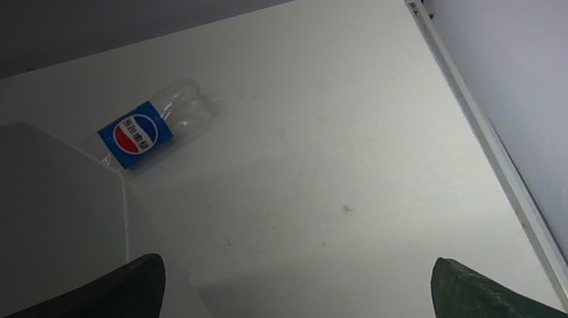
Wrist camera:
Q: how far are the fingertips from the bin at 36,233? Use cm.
27.8 cm
